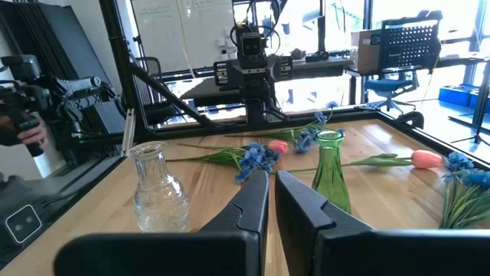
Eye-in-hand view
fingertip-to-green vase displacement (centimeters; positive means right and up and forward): 8.7, -10.5, 17.3
